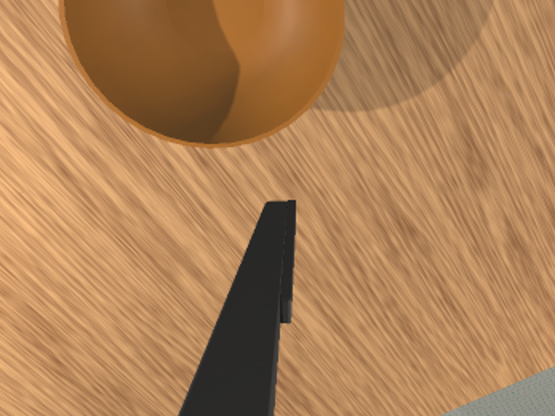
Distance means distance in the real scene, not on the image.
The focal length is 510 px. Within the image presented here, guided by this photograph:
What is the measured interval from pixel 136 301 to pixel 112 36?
228 millimetres

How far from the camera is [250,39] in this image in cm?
31.2

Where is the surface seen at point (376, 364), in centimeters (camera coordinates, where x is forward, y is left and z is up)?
(48.1, -9.2, -13.7)

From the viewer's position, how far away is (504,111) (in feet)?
1.121

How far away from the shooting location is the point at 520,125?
0.348m

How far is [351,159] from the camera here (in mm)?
364

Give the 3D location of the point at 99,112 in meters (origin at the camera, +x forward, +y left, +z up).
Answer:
(0.346, 0.119, 0.066)

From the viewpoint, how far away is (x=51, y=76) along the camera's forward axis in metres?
0.332

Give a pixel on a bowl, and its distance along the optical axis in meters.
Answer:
[200,5], 0.301 meters

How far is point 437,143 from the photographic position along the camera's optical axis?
356mm

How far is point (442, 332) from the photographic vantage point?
1.508ft

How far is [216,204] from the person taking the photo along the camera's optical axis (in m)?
0.386
